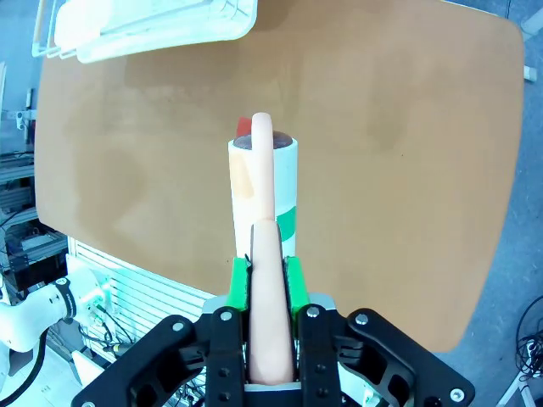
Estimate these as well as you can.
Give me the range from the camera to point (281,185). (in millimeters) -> 180 millimeters
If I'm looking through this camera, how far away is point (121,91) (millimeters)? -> 581 millimeters
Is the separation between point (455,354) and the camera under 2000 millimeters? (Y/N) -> Y
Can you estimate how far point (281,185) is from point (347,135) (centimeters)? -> 30.7 centimeters
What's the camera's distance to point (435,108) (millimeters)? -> 396 millimeters
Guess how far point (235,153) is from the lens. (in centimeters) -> 17.6 centimeters
